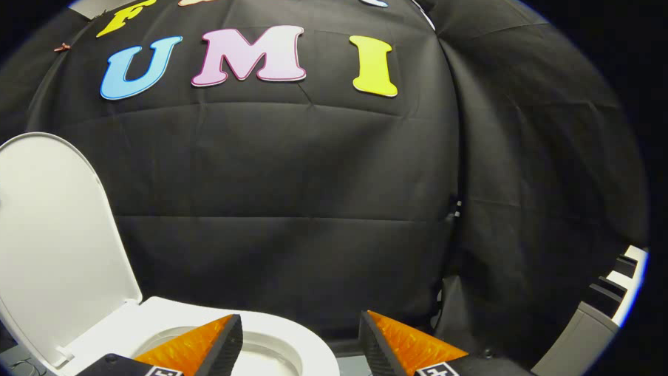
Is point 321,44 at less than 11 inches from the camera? no
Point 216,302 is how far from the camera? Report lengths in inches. 24.0 inches
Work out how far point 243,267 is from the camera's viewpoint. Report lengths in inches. 25.1 inches
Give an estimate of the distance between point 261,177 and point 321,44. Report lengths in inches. 22.9 inches
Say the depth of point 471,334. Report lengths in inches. 26.1 inches
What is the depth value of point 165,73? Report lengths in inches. 22.9 inches
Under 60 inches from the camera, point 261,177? yes
